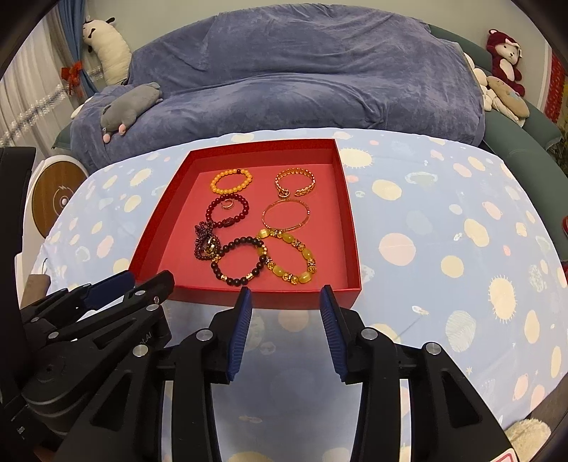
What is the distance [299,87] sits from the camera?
74.8 cm

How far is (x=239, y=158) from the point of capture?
33.9cm

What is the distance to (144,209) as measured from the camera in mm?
330

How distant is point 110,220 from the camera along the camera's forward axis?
329 mm

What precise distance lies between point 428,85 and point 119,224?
1.28 meters

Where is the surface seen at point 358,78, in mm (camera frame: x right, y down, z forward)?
(361, -789, 825)

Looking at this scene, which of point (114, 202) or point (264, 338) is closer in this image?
point (264, 338)

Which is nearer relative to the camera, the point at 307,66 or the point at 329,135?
the point at 329,135

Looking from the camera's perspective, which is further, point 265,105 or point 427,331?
point 265,105

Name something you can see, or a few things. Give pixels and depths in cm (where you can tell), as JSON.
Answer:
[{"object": "dark red bead bracelet", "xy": [227, 210]}, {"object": "yellow stone bracelet", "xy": [291, 256]}, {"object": "gold chain bangle", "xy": [296, 182]}, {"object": "red tray", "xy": [349, 227], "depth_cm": 21.7}, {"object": "orange bead bracelet", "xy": [231, 180]}, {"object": "thin gold bangle", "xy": [285, 215]}]

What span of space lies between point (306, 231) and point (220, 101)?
32.63 inches

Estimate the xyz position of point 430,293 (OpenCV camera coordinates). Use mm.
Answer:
(159, 59, 198)

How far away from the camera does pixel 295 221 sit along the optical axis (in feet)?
0.90

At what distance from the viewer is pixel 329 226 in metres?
0.27

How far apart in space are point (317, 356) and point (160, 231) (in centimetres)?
24.1

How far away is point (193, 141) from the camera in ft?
1.51

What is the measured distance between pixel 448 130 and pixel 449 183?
0.72m

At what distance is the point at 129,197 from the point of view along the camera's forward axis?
14.25 inches
